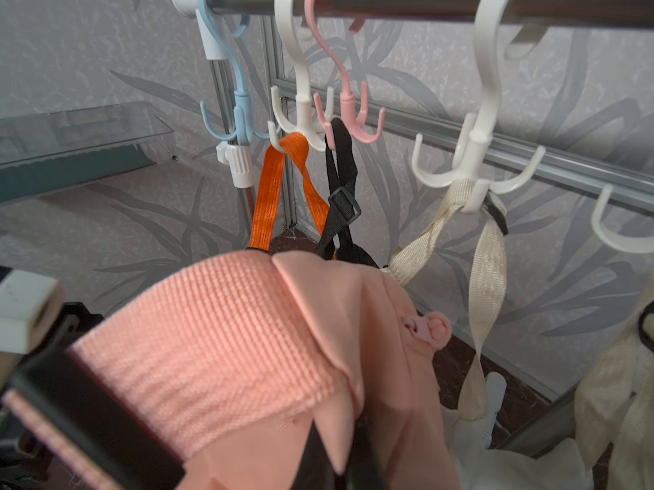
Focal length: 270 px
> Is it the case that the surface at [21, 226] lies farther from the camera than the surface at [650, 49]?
yes
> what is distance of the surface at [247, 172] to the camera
0.347m
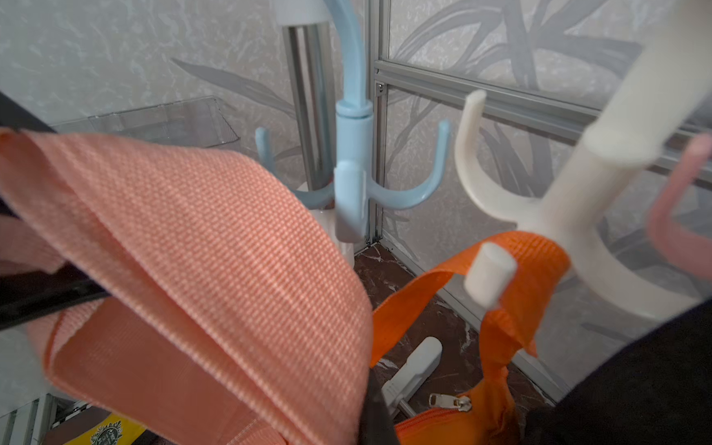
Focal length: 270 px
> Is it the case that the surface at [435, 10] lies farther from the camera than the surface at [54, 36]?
yes
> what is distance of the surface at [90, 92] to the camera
0.330m
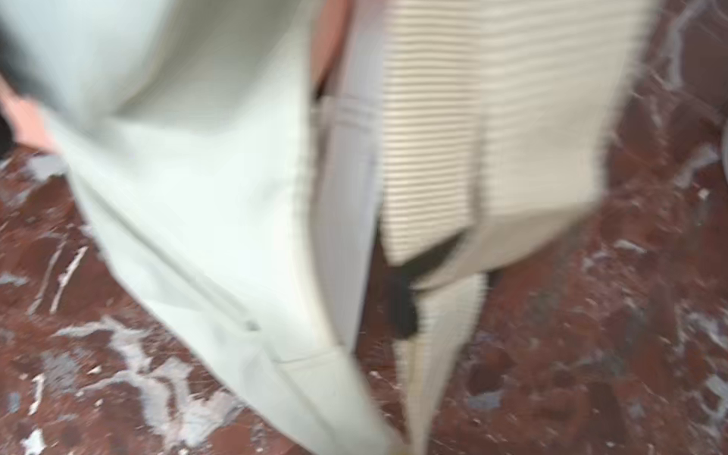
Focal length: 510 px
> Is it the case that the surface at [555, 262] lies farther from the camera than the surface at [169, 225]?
yes
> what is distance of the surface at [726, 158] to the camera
0.277m
